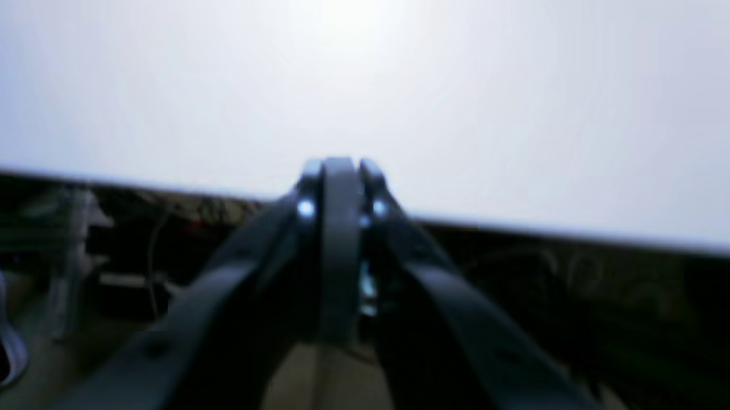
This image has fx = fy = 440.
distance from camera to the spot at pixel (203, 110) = 16.4 centimeters
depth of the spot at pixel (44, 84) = 16.5 centimeters
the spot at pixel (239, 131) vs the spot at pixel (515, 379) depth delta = 10.2 centimeters
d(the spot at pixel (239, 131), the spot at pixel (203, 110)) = 1.6 centimeters
